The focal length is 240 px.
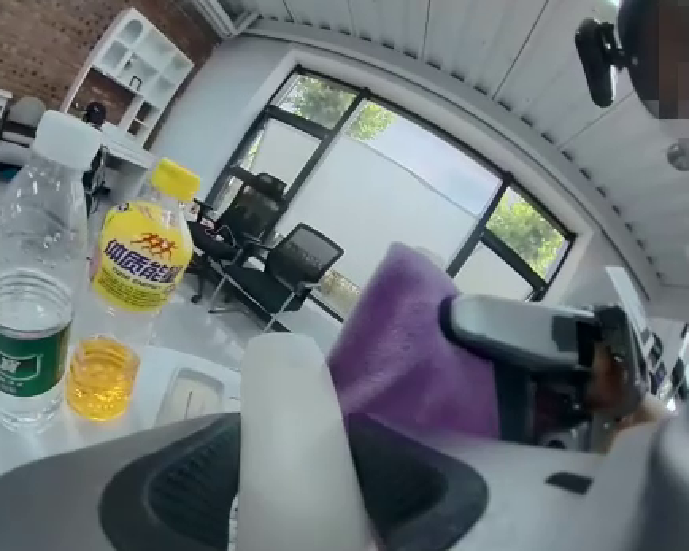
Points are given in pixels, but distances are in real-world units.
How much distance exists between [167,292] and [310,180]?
2.542 metres

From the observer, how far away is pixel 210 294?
70.95 inches

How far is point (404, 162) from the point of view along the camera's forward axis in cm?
238.8

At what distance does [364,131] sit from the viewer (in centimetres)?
241.5

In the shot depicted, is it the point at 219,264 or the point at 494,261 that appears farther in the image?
the point at 494,261

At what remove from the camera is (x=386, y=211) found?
2.400 meters

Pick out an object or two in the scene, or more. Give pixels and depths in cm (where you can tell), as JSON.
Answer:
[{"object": "clear water bottle", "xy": [32, 319]}, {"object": "yellow-capped bottle", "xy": [143, 302], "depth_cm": 12.2}]

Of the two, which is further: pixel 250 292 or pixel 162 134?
pixel 162 134

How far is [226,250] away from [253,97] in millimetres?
1851

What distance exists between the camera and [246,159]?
100.28 inches

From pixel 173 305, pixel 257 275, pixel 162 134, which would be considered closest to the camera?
pixel 173 305

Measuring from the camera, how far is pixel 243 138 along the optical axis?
2.461 meters

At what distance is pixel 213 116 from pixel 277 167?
3.235 feet

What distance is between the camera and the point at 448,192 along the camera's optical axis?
235.1 cm

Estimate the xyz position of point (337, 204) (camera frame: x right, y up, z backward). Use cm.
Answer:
(-6.0, 73.3, -243.5)

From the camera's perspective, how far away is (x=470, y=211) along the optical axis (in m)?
2.326

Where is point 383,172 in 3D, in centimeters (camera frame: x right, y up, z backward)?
(41.7, 104.9, -240.5)

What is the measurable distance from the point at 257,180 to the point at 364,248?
1217 mm
